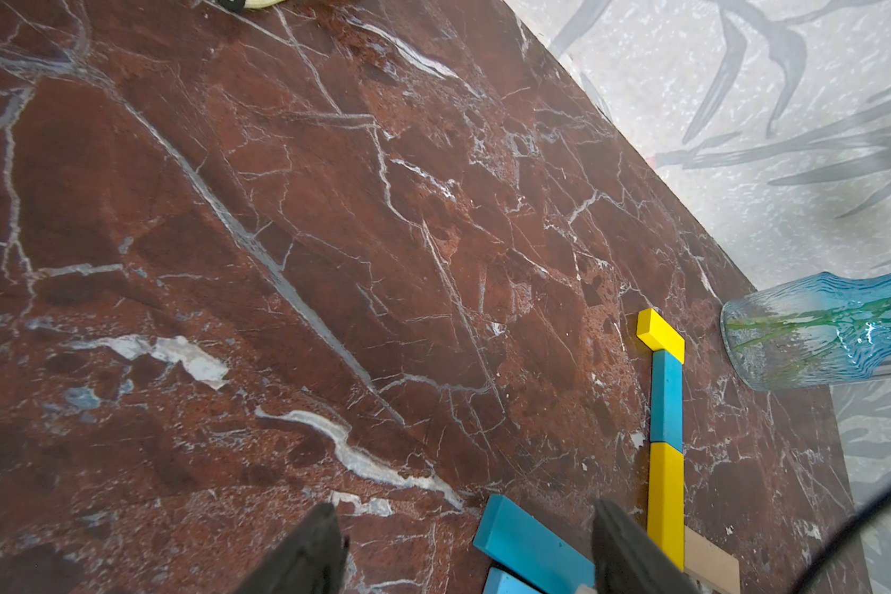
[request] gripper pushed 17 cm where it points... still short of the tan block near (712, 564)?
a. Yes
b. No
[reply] b
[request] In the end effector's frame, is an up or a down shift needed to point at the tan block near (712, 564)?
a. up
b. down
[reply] b
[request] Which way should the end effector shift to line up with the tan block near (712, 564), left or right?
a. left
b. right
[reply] b
